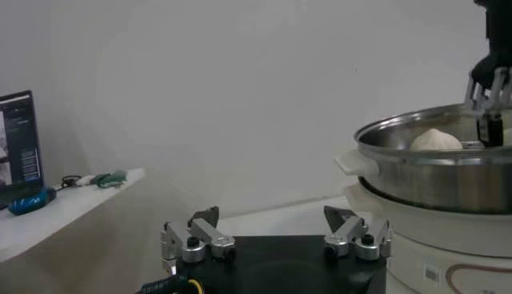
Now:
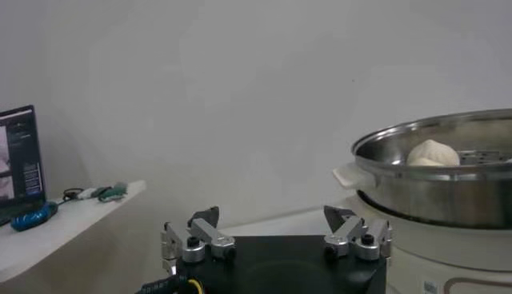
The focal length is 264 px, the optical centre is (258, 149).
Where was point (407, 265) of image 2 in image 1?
[408, 252]
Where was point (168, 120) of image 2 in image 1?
[168, 108]
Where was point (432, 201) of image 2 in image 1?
[435, 187]
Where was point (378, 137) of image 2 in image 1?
[381, 126]
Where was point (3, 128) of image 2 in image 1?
[1, 113]
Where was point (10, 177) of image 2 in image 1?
[7, 163]
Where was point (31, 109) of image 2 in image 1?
[29, 95]
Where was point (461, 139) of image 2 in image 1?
[464, 129]
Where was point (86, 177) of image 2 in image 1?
[84, 165]
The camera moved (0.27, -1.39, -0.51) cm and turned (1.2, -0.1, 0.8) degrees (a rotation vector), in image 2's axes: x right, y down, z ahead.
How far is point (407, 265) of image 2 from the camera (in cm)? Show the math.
In image 1: (408, 252)
Lens distortion: small
With the camera's turn undone = (408, 252) rotated by (-1.2, 0.1, -0.8) degrees = (411, 256)
Disparity in y = 256 - 265 = -9 px, too small to triangulate
Depth ≈ 35.5 cm
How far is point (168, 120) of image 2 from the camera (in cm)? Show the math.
In image 1: (168, 108)
Lens distortion: small
With the camera's turn undone = (168, 108) rotated by (-1.2, 0.1, -0.8) degrees = (168, 115)
Disparity in y = 115 - 120 = -5 px, too small to triangulate
Depth ≈ 71.2 cm
